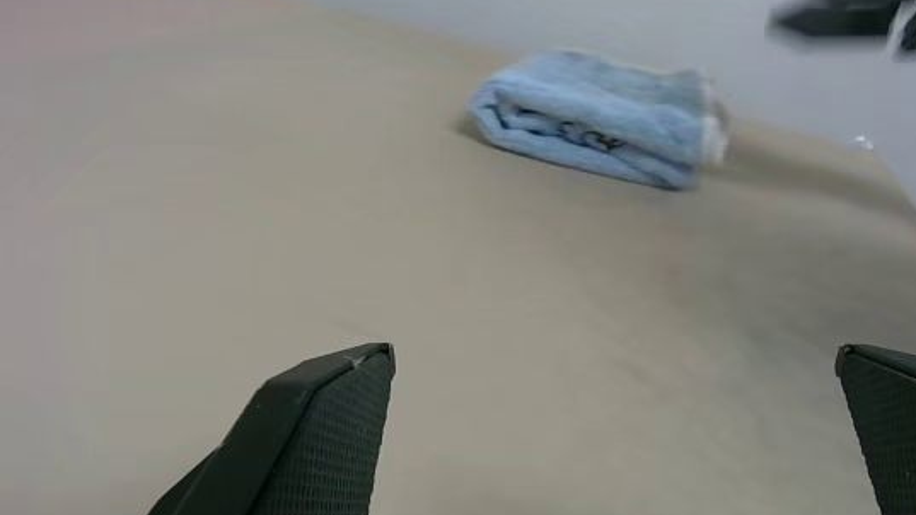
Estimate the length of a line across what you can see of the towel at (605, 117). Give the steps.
Real span ≈ 15.7 cm
Endpoints: (474, 96), (726, 137)
Span in the image = sqrt((726 - 474)^2 + (137 - 96)^2) = 255 px
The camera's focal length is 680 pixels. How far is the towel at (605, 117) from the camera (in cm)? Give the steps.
Depth = focal length * real span / span in the image = 680 * 15.7 / 255 = 41.9 cm
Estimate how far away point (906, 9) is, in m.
0.354
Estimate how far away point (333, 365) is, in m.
0.087
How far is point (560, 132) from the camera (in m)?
0.408
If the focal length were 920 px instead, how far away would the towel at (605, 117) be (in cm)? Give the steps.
Depth = focal length * real span / span in the image = 920 * 15.7 / 255 = 56.6 cm
